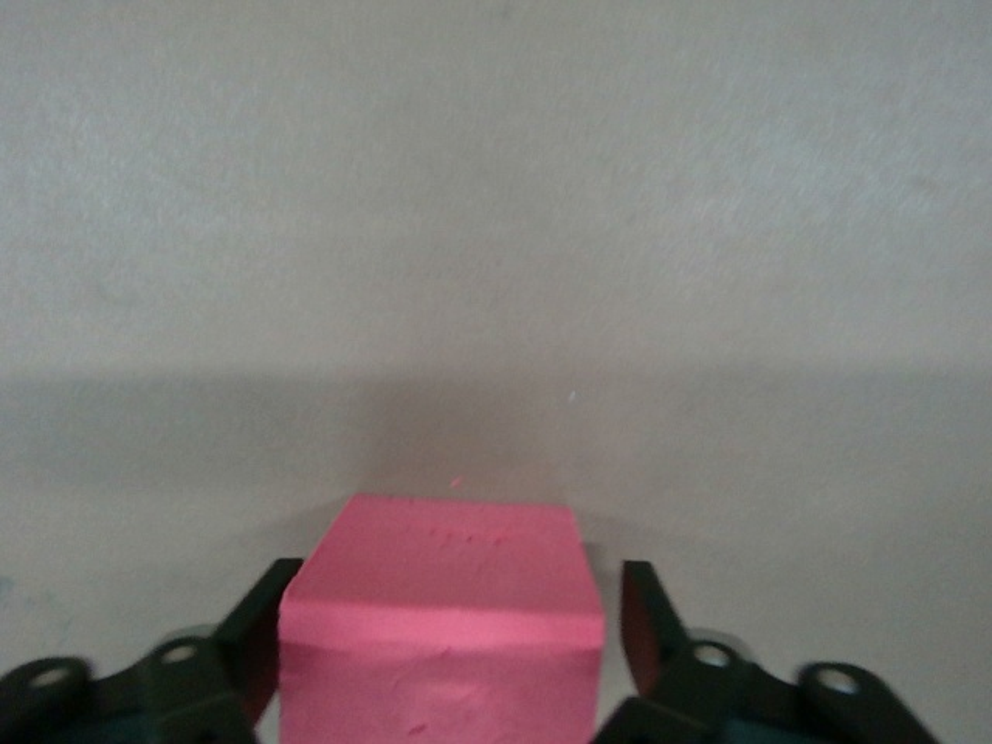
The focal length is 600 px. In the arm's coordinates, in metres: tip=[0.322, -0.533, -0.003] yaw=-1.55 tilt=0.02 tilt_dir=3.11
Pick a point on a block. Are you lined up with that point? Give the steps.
Block: at (442, 619)
Spot straight below the gripper: (463, 605)
Error right in the picture ≈ 0.000 m
Error up in the picture ≈ 0.024 m (measured parallel to the ground, though from here the point appears below the landing spot)
Picture right, in the arm's axes = (cos(yaw), sin(yaw)) = (cos(-1.55), sin(-1.55)) = (0.021, -1.000)
Picture up, in the arm's axes = (-sin(yaw), cos(yaw)) = (1.000, 0.021)
Move = error right × picture right + error up × picture up = 0.000 × (0.021, -1.000) + 0.024 × (1.000, 0.021) = (0.024, 0.001) m
New position = tip + move = (0.322, -0.533) + (0.024, 0.001) = (0.346, -0.532) m
Length of the move = √(0.024² + 0.001²) = 0.024 m
Lined up (within 0.02 m)? 0.024 ≥ 0.02, so no
